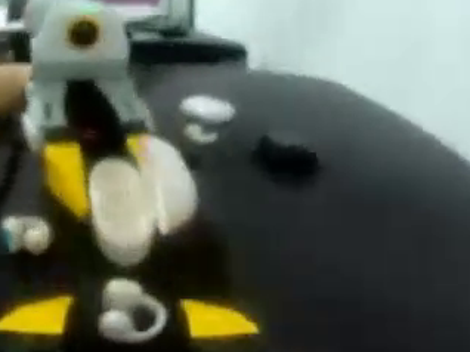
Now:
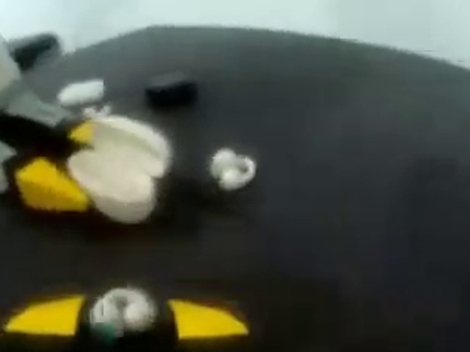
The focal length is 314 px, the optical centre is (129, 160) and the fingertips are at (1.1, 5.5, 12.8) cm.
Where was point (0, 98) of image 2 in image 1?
[91, 68]
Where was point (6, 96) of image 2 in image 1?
[98, 70]
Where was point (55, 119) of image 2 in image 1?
[131, 115]
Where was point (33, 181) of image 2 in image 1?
[53, 160]
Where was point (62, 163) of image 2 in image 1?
[91, 161]
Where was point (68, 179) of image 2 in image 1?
[83, 179]
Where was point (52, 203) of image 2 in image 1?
[60, 192]
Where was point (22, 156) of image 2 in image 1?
[67, 132]
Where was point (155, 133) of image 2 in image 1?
[192, 185]
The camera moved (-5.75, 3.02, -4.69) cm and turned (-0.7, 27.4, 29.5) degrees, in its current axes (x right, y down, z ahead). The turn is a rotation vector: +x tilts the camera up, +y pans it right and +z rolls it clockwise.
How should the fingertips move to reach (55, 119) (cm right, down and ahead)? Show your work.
In image 1: (131, 115)
Lens distortion: small
Corrected for the turn = (131, 115) rotated by (0.7, -27.4, -29.5) degrees = (-52, 152)
Parallax in x = -52 - 55 = -107 px
Pixels from centre = -52 - 129 = -181 px
Depth = (focal length × move right - pixels from centre × move ahead) / parallax = (314 × (-5.75) - (-181) × (-4.69)) / (-107) = (-1805.5 - 848.89) / (-107) = -2654.39 / (-107) = 24.8 cm
Right of the camera ≈ -6.0 cm
Down from the camera ≈ -3.4 cm
From the fingertips = (right, down, depth) - fingertips = (-6.0, -3.4, 24.8) - (1.1, 5.5, 12.8) = (-7.1, -8.9, 12.0) cm
Would closing now pinch that exact spot? no
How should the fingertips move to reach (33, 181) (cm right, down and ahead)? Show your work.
In image 1: (53, 160)
Lens distortion: small
Corrected for the turn = (53, 160) rotated by (0.7, -27.4, -29.5) degrees = (-122, 249)
Parallax in x = -122 - 33 = -155 px
Pixels from centre = -122 - 129 = -251 px
Depth = (focal length × move right - pixels from centre × move ahead) / parallax = (314 × (-5.75) - (-251) × (-4.69)) / (-155) = (-1805.5 - 1177.19) / (-155) = -2982.69 / (-155) = 19.2 cm
Right of the camera ≈ -6.1 cm
Down from the camera ≈ 1.3 cm
From the fingertips = (right, down, depth) - fingertips = (-6.1, 1.3, 19.2) - (1.1, 5.5, 12.8) = (-7.2, -4.2, 6.4) cm
Would closing now pinch that exact spot? no
